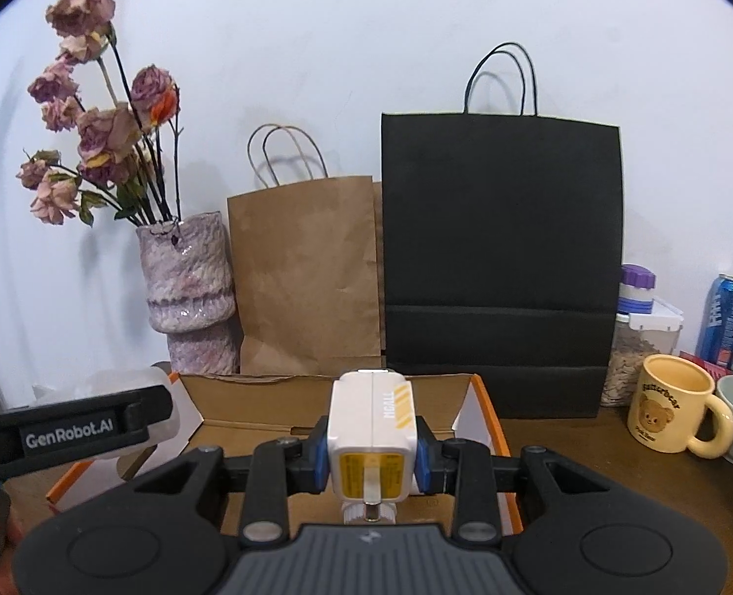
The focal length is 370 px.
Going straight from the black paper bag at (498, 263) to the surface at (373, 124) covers 247 mm.
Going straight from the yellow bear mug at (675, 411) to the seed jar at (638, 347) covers 97 mm.
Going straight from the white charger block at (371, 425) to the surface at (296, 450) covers 30 mm.
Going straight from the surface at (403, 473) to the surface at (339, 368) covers 341 mm.
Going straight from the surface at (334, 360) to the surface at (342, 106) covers 335 mm.
